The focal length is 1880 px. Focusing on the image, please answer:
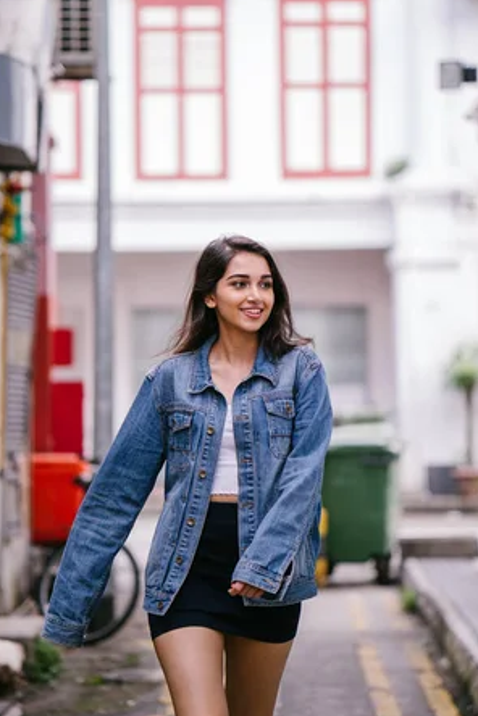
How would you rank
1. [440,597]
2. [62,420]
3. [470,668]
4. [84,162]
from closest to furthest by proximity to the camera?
[470,668] < [440,597] < [62,420] < [84,162]

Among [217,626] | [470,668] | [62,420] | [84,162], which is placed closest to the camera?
[217,626]

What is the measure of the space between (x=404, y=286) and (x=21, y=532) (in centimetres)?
1645

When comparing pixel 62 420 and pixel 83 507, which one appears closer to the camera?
pixel 83 507

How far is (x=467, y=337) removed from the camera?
98.5 feet

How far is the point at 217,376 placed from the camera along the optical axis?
5609 mm

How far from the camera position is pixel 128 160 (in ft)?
98.8

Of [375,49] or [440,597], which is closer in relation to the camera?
[440,597]

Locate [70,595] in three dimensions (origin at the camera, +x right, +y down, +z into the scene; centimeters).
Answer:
(-50, 70, 559)

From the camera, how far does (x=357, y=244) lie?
100 ft

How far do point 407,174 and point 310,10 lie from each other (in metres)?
3.15

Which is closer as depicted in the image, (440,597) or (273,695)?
(273,695)

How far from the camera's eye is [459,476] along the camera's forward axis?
2869cm

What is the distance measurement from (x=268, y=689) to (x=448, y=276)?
2490 cm

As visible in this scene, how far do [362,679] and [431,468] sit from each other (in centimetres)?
1771

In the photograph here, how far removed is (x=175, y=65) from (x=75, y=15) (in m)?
14.6

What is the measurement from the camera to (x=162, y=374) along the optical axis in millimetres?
5627

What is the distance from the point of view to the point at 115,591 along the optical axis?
13.5 metres

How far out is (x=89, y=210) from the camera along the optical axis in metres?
30.0

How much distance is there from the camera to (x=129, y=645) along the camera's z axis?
12.9 meters

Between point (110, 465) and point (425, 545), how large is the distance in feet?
40.1

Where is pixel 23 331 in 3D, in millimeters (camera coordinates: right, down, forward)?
(-1740, -215, 15199)

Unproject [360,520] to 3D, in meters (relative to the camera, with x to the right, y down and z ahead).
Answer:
(1.13, 1.50, 17.40)
